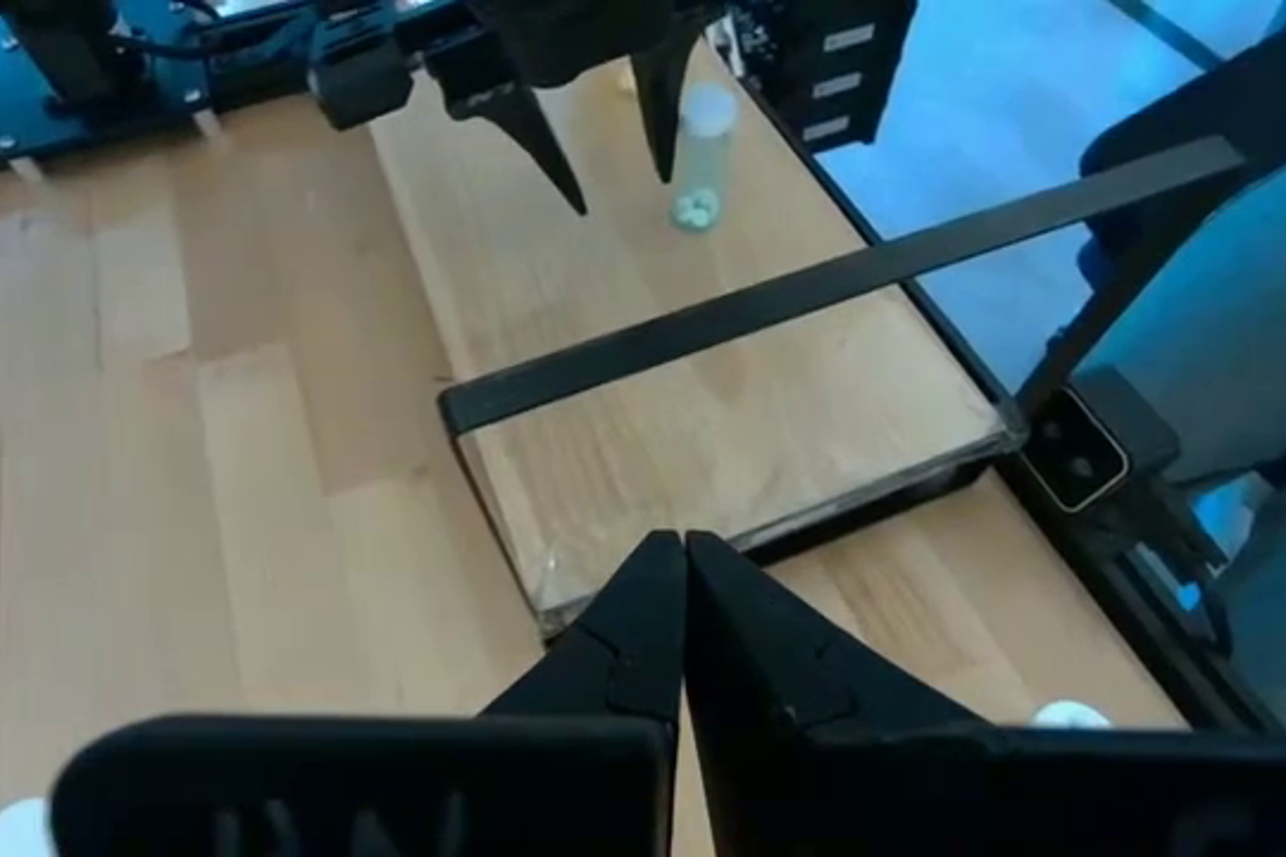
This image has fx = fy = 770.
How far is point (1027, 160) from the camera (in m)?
1.661
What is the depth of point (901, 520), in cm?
33.4
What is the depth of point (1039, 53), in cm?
187.2
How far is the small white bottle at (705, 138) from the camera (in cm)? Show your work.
Real size: about 6.5 cm
Opposite edges: (695, 230), (712, 84)
Apparent size = sqrt((712 - 695)^2 + (230 - 84)^2) = 147 px
Depth = focal length * real size / apparent size = 770 * 6.5 / 147 = 34.0 cm
